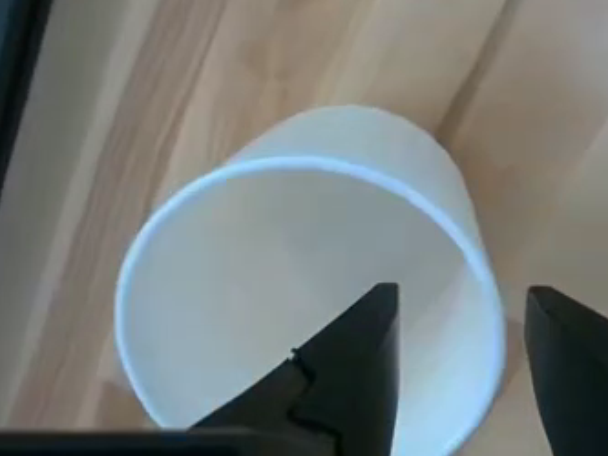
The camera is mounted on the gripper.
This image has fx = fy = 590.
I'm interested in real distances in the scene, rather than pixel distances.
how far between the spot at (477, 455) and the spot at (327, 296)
10.0 cm
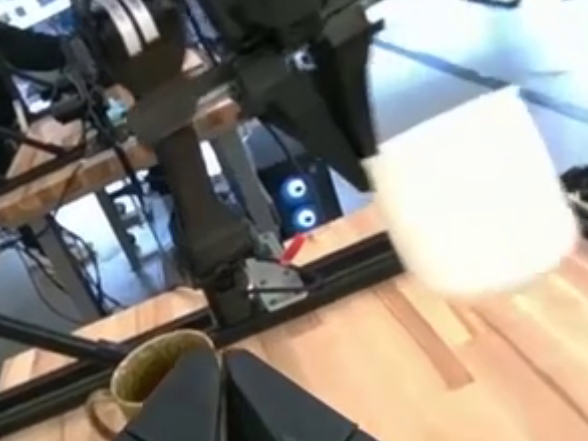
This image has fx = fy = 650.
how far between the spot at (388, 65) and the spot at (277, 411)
448.0 cm
